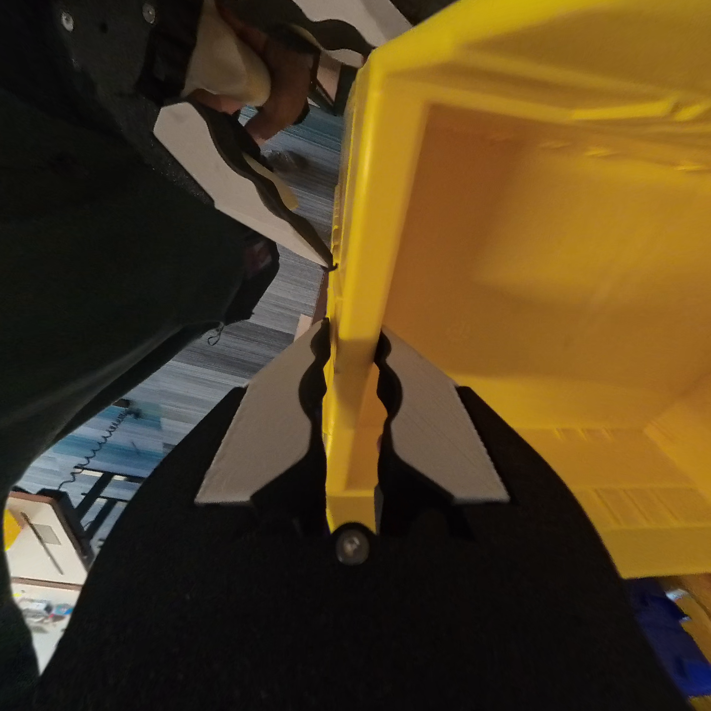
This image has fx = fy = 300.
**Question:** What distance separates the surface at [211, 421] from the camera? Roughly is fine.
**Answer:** 0.08 metres from the camera.

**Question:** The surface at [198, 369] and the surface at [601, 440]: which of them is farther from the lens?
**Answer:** The surface at [198, 369], I'd say.

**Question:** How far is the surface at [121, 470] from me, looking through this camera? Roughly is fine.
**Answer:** The surface at [121, 470] sits about 2.71 metres away.

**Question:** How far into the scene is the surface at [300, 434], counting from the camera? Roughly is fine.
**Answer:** Somewhere near 0.08 metres.

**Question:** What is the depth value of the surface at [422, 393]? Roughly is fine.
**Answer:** I'd say 0.09 metres.

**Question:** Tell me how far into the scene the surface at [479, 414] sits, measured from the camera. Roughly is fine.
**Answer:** I'd estimate 0.08 metres.

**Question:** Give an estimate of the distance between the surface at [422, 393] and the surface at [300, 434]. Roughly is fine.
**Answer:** Just about 0.04 metres.

